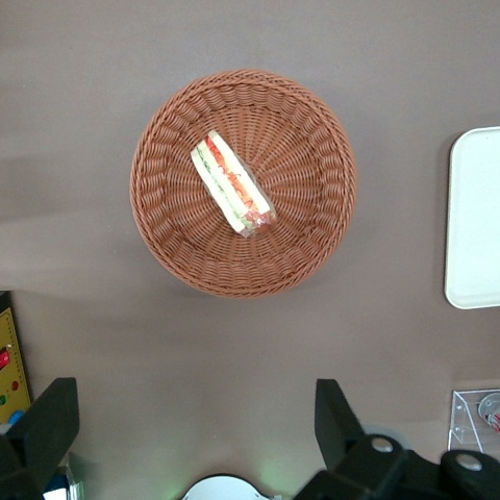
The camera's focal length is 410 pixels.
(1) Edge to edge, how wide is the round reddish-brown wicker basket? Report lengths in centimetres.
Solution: 29.0
